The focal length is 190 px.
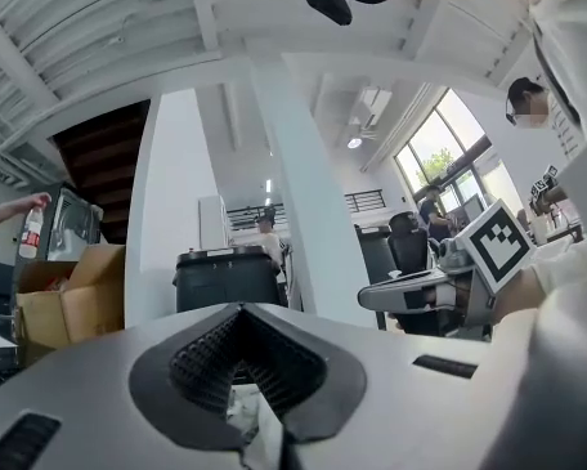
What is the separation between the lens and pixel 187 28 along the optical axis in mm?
839

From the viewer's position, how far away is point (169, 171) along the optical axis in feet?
4.134

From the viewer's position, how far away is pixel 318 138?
860 millimetres

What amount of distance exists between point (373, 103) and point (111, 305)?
768.4 cm

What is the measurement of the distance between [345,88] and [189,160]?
561.8 cm

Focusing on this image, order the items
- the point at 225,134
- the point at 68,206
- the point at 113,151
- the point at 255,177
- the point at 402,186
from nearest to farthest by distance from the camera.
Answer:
the point at 68,206
the point at 113,151
the point at 225,134
the point at 255,177
the point at 402,186

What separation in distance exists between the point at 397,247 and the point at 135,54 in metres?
2.659

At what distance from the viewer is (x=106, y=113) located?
1.183 m

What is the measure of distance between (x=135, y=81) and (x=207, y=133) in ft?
15.661

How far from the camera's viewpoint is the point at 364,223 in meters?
7.985

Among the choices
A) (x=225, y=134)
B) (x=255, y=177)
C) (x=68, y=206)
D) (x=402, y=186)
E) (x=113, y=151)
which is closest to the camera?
(x=68, y=206)

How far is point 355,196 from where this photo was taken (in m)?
8.336

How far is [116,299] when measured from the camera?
0.818 metres

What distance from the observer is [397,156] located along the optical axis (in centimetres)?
778.6

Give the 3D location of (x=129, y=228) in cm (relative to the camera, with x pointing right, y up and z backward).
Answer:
(-89.1, 0.8, -83.0)

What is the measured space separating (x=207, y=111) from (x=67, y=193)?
484.1cm

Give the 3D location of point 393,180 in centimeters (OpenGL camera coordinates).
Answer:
(432.5, 216.8, -797.4)

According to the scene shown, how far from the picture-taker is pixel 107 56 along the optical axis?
694mm

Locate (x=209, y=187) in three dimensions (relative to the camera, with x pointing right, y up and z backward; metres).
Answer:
(-1.387, 0.782, -2.938)

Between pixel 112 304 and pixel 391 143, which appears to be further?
pixel 391 143

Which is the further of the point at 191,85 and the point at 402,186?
the point at 402,186

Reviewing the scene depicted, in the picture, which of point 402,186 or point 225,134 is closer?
point 225,134

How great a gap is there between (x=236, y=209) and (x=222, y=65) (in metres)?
6.236
